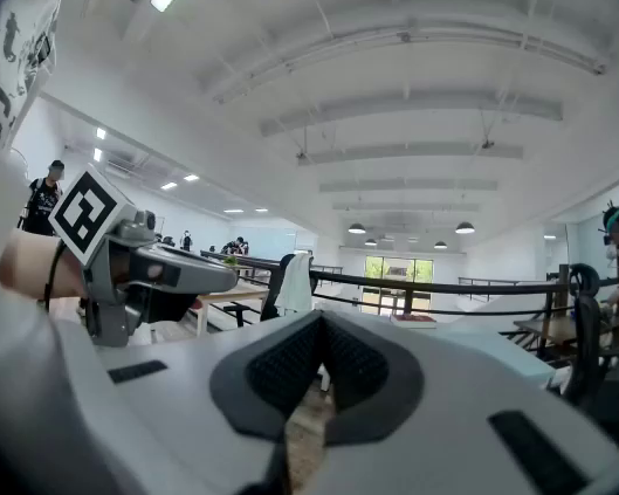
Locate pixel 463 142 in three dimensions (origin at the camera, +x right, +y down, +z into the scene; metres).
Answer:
(3.251, -2.181, 2.502)

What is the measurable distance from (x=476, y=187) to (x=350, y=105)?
14.380 ft

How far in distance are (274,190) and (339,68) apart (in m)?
2.972

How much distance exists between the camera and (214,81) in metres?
1.877

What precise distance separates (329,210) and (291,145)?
3.032 m

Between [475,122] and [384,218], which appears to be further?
[384,218]

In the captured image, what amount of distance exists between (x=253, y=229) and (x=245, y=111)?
4.162m

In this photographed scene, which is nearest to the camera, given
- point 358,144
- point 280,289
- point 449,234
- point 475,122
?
point 280,289

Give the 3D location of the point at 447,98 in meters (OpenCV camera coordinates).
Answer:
(2.078, -2.250, 1.646)

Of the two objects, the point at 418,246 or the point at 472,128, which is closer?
the point at 472,128

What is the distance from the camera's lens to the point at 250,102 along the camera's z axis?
2443 mm

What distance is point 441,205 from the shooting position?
195.08 inches

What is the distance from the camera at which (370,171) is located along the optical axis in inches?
172.57

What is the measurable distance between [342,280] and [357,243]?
523.0 cm

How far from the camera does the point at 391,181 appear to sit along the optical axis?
183.60 inches

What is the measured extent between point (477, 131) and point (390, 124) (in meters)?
1.851

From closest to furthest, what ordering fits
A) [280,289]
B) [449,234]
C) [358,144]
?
[280,289], [358,144], [449,234]

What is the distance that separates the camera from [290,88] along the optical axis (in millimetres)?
2144

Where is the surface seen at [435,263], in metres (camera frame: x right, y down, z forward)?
(4.610, 0.713, 5.563)

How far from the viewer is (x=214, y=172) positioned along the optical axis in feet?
9.678

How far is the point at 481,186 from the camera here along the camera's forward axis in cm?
349.9

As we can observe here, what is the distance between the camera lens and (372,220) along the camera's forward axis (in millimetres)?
6472

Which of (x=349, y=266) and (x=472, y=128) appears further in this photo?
(x=349, y=266)
